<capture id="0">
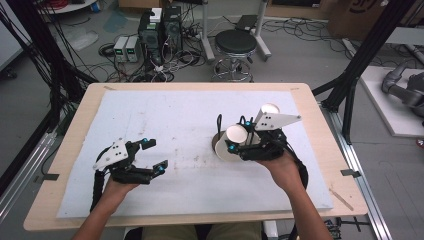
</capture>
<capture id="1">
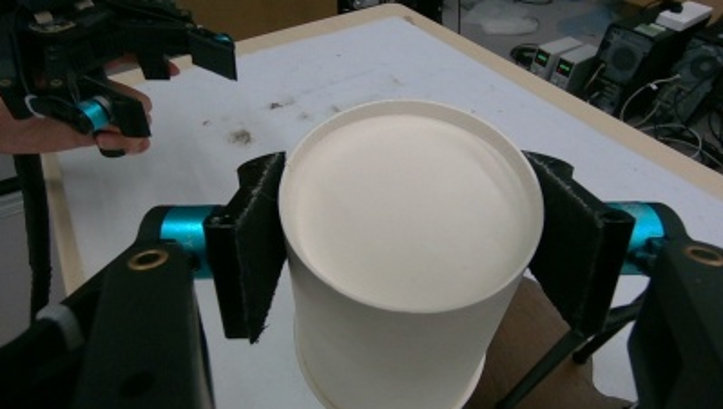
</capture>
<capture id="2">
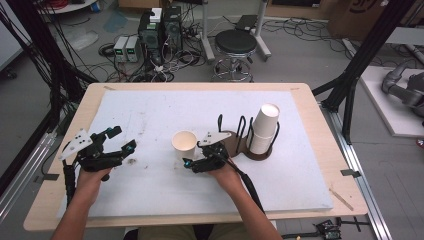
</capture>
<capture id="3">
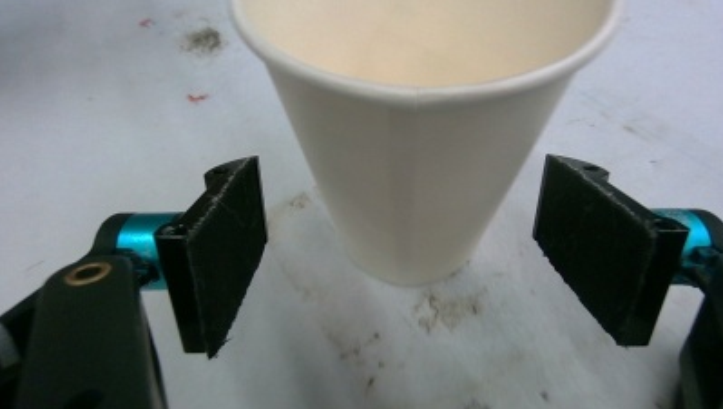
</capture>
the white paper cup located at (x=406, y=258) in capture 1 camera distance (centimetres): 7.9
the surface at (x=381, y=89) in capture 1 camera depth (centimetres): 49.1
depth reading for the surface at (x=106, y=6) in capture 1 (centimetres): 26.8
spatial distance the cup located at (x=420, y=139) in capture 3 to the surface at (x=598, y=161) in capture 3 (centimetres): 12.7
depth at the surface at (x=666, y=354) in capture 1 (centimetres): 6.2
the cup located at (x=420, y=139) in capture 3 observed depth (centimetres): 6.7
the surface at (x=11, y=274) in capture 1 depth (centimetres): 107.1
